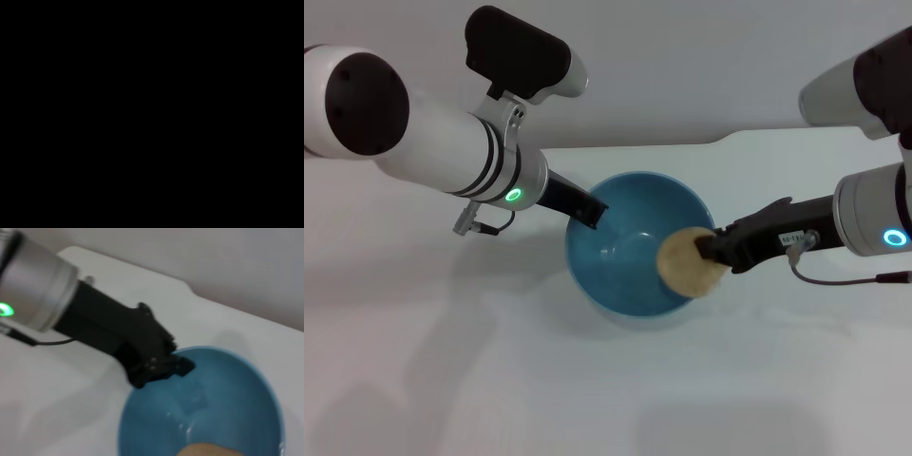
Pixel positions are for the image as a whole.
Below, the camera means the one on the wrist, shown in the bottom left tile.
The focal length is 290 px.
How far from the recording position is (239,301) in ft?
1.697

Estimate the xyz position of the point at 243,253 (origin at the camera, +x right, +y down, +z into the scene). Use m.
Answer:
(0.135, -0.136, 0.444)

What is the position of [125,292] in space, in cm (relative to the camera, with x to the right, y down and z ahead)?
(-6.2, -10.3, 59.7)

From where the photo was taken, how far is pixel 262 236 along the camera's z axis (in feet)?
1.325

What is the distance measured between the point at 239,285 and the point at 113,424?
30.5 cm

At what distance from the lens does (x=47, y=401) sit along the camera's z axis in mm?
450

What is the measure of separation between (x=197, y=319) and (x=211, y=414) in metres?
0.196

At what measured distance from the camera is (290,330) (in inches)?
17.30

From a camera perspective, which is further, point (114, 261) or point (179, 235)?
point (114, 261)

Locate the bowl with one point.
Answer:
(228, 394)

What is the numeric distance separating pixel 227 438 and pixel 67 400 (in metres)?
0.243

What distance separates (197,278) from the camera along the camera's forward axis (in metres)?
0.552

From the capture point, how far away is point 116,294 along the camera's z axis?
59.8cm

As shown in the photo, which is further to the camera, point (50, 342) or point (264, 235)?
point (50, 342)

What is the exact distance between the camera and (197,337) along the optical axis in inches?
18.54

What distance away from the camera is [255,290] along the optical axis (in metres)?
0.476

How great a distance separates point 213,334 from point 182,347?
0.181ft

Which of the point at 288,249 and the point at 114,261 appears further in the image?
the point at 114,261
